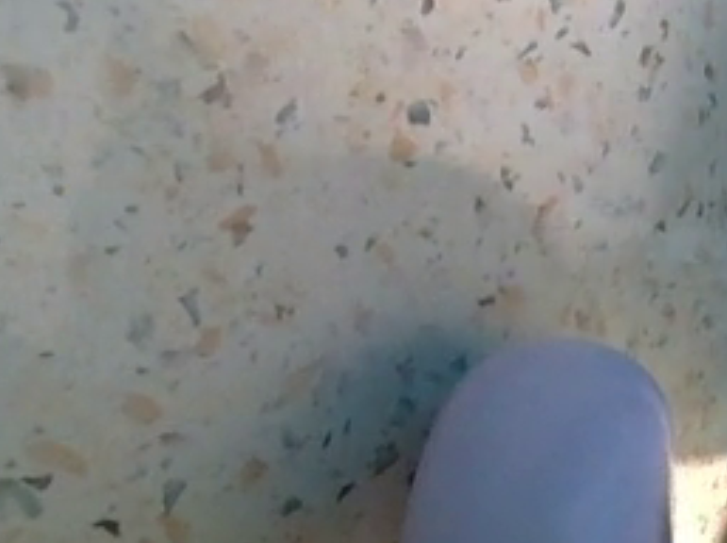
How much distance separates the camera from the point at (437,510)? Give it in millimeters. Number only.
80

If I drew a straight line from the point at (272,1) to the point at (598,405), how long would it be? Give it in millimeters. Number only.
40

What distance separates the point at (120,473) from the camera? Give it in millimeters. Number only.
83

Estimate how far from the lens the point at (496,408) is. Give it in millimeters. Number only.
85

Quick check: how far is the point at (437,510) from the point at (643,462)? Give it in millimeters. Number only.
17

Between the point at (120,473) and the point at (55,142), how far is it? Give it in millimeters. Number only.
25

